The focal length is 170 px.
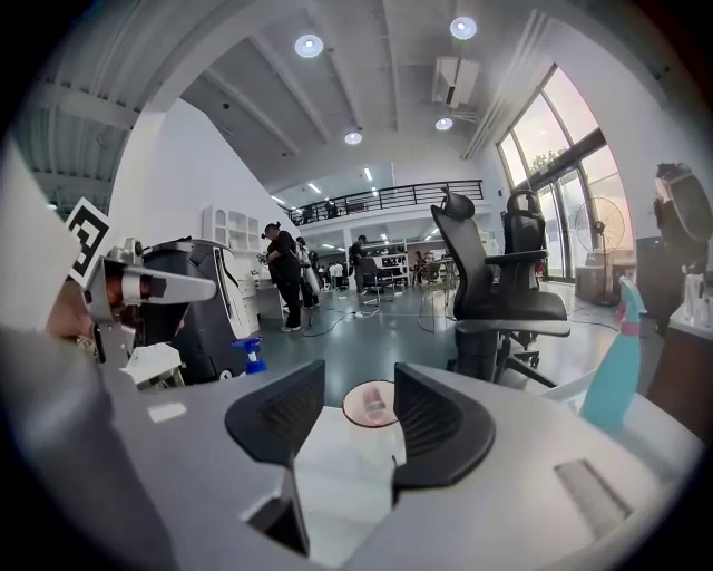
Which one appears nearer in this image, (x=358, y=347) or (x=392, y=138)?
(x=358, y=347)

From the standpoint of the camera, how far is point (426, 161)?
16.170ft

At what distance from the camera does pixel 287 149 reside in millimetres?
5014

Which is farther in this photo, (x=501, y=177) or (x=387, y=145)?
(x=387, y=145)

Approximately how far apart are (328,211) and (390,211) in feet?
7.924

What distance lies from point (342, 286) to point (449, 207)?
5.569 metres

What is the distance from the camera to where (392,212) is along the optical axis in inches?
210.33

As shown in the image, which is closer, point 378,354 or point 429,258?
point 378,354

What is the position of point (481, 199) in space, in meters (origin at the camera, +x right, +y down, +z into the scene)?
(4.164, -2.851, 4.679)

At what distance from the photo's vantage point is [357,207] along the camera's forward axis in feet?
19.430

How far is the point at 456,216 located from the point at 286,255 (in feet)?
6.149

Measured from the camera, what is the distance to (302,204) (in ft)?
21.034

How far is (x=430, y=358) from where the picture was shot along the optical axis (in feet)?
3.782

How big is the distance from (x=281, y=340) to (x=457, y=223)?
6.664 feet

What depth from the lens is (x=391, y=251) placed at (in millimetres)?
5944

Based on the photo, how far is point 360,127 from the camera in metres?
4.524

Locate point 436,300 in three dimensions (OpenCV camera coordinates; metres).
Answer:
(1.426, 0.346, 2.993)

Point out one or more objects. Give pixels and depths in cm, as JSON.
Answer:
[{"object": "round pale pink cup", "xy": [370, 405], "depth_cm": 16.2}]
